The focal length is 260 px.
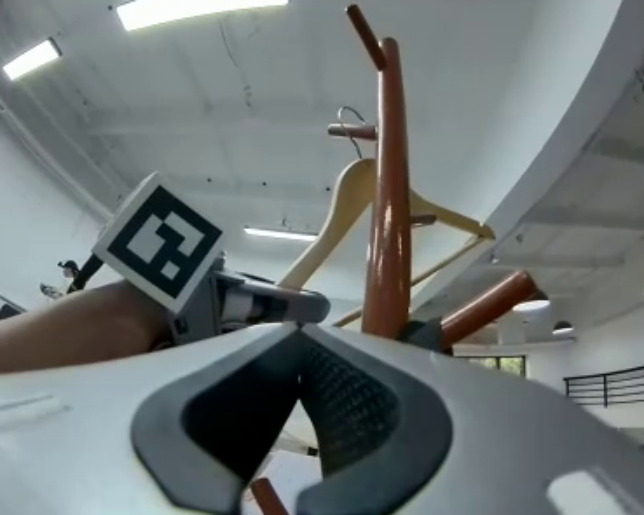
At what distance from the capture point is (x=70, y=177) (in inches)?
117.08

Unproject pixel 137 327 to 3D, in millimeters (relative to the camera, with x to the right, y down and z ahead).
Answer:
(-112, 48, 144)

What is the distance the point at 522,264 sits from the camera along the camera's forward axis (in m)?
4.026

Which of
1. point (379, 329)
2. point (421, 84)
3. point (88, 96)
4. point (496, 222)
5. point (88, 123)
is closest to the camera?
point (379, 329)

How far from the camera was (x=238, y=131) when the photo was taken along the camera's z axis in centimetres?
303.1

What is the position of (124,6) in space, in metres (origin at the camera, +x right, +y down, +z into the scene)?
(-1.222, -1.475, 0.884)

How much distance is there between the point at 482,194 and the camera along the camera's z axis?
151.4 centimetres

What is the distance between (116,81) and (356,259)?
4.466 m

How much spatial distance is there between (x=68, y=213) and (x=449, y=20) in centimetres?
599.7

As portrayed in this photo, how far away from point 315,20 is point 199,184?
346.1 cm

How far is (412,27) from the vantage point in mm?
1588

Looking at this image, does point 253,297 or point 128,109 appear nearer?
point 253,297

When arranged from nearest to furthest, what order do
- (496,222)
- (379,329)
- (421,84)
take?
(379,329) < (496,222) < (421,84)

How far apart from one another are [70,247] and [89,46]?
3.422 meters

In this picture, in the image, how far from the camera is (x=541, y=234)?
3399 millimetres

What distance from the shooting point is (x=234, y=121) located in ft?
9.238

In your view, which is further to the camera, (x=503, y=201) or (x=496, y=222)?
(x=496, y=222)

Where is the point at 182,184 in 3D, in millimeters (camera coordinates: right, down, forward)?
(-2592, -1280, 4344)

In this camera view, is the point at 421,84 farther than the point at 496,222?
Yes

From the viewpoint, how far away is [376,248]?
19.3 centimetres

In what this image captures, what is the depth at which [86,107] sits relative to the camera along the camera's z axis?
274.4 centimetres

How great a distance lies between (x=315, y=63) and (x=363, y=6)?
735 millimetres

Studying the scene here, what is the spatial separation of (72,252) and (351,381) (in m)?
5.701
